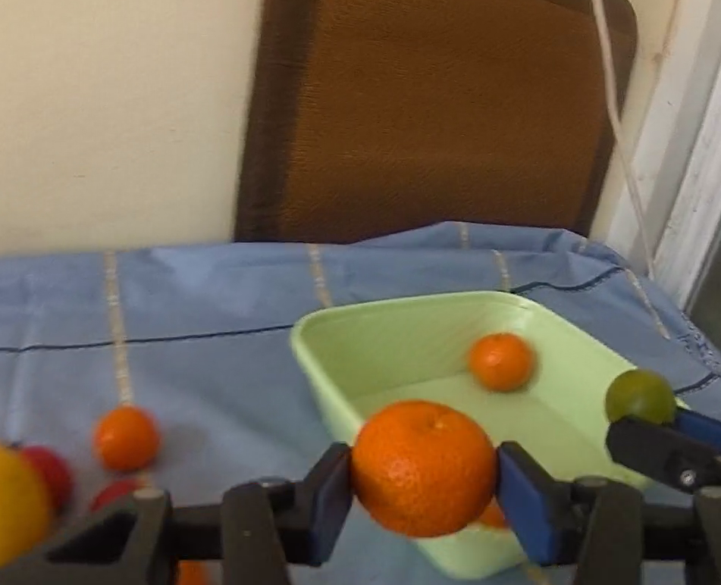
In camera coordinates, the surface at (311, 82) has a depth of 40.0 centimeters.
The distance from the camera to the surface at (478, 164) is 49.6 centimeters.
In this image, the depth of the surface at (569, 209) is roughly 57.4 centimeters.
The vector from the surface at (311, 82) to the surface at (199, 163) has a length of 10.6 centimeters.
